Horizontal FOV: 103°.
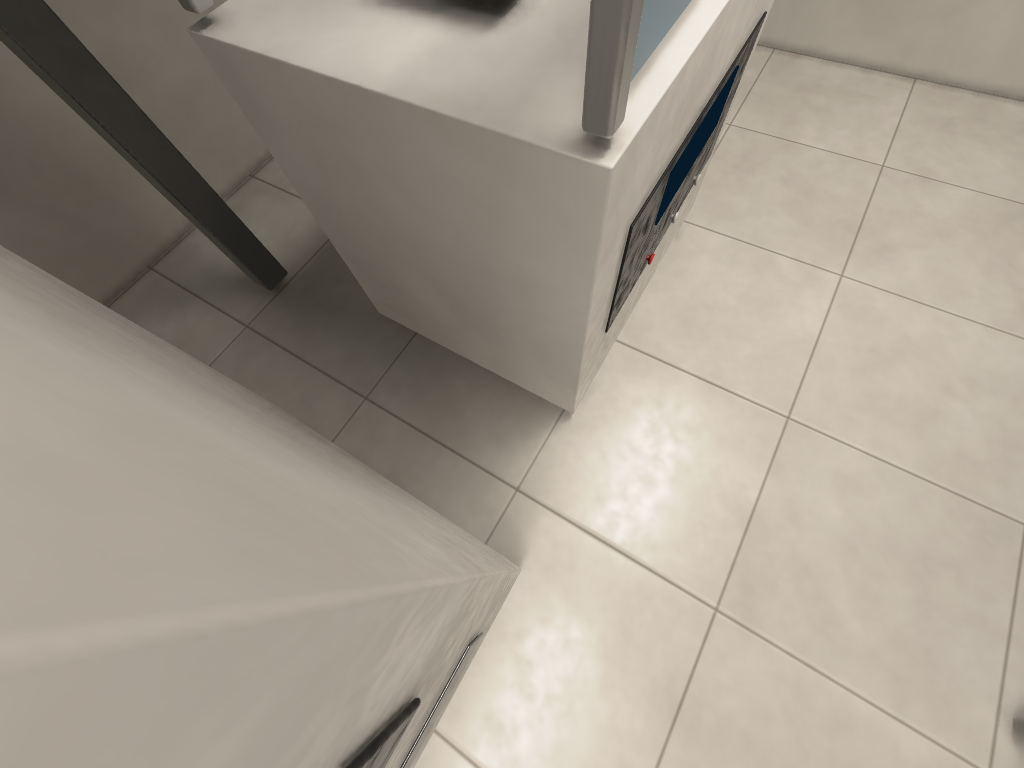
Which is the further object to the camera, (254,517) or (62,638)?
(254,517)

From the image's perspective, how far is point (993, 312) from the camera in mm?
1316

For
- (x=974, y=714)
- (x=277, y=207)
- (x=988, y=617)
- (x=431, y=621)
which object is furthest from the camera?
(x=277, y=207)

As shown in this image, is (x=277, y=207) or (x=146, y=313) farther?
(x=277, y=207)

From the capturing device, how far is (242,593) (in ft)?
0.35

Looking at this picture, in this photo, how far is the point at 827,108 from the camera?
175.6cm

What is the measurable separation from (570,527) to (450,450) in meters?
0.43

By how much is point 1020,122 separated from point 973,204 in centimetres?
54.0

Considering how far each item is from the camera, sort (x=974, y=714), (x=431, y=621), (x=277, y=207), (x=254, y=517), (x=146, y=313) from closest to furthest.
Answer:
(x=254, y=517)
(x=431, y=621)
(x=974, y=714)
(x=146, y=313)
(x=277, y=207)

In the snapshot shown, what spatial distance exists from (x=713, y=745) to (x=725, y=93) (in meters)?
1.46

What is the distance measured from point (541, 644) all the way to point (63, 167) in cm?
215.2

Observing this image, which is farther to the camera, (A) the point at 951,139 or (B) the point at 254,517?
(A) the point at 951,139

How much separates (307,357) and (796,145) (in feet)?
6.95

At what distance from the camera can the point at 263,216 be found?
1782 millimetres

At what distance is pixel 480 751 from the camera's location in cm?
97.6

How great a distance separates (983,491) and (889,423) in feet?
0.86

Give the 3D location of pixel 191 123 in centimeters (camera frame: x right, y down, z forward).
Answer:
(-127.9, -104.0, 162.8)

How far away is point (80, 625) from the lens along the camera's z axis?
6.7 centimetres

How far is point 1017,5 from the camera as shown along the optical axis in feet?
4.91

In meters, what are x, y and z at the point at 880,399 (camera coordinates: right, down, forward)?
(1.115, 0.047, 1.234)

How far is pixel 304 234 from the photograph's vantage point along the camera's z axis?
171.7 centimetres

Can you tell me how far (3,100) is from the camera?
1.22 m

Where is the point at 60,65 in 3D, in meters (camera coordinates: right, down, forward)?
(-0.955, -0.674, 0.863)
